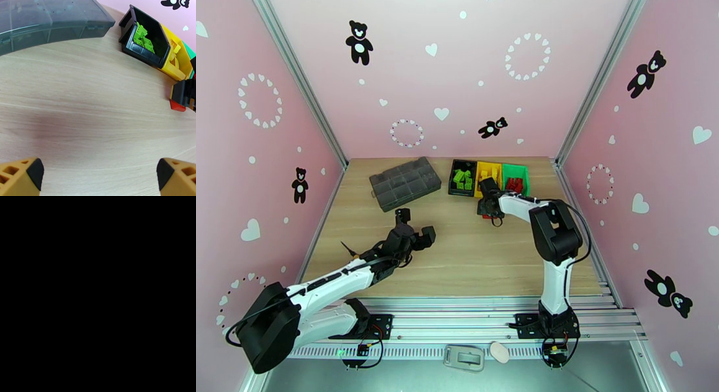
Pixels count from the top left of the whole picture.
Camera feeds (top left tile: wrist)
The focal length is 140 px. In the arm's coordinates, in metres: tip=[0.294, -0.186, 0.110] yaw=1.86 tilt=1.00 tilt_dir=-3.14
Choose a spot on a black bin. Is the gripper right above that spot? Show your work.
Black bin: pixel (143, 53)
Spot straight below the gripper: (70, 164)
Gap right in the image: about 0.135 m
Gap up in the image: about 0.231 m
Image right, in the arm's axes = (cos(yaw), sin(yaw)) = (cos(1.86), sin(1.86)) = (-0.285, 0.958)
Image up, in the arm's axes = (-sin(yaw), cos(yaw)) = (-0.958, -0.285)
Move = gap right * image right + gap up * image up = 0.135 * (-0.285, 0.958) + 0.231 * (-0.958, -0.285) = (-0.260, 0.063) m
Goal = tip + move = (0.294, -0.186) + (-0.260, 0.063) = (0.034, -0.123) m
Length of the move = sqrt((-0.260)^2 + 0.063^2) = 0.268 m
Lined up (within 0.02 m)? 0.268 >= 0.02, so no
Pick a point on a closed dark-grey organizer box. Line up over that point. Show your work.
Closed dark-grey organizer box: pixel (40, 25)
Spot straight below the gripper: (70, 164)
Gap right in the image: about -0.088 m
Gap up in the image: about 0.194 m
Image right, in the arm's axes = (cos(yaw), sin(yaw)) = (cos(1.86), sin(1.86)) = (-0.285, 0.958)
Image up, in the arm's axes = (-sin(yaw), cos(yaw)) = (-0.958, -0.285)
Move = gap right * image right + gap up * image up = -0.088 * (-0.285, 0.958) + 0.194 * (-0.958, -0.285) = (-0.161, -0.140) m
Goal = tip + move = (0.294, -0.186) + (-0.161, -0.140) = (0.133, -0.326) m
Length of the move = sqrt((-0.161)^2 + (-0.140)^2) = 0.213 m
Lined up already (within 0.02 m)? 0.213 >= 0.02, so no
